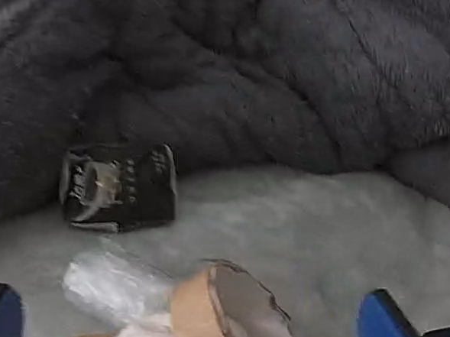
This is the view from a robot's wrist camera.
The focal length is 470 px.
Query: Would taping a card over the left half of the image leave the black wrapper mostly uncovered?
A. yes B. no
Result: B
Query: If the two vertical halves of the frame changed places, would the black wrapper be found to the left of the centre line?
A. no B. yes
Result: A
